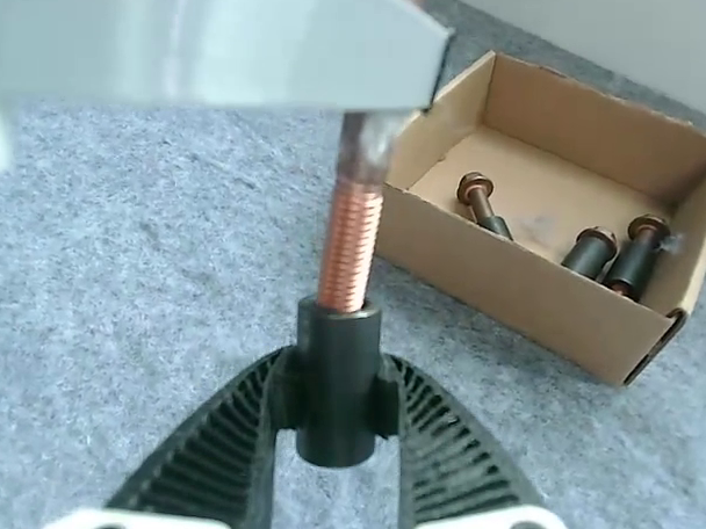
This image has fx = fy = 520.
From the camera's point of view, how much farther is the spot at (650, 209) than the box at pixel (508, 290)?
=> 79 millimeters
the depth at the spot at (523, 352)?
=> 238 millimeters
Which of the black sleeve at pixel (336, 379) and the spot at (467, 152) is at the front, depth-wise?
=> The black sleeve at pixel (336, 379)
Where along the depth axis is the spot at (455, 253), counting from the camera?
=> 238 millimeters
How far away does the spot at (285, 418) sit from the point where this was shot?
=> 110 millimeters
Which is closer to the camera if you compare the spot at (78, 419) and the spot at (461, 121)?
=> The spot at (78, 419)
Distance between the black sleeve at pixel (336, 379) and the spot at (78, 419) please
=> 143 millimeters
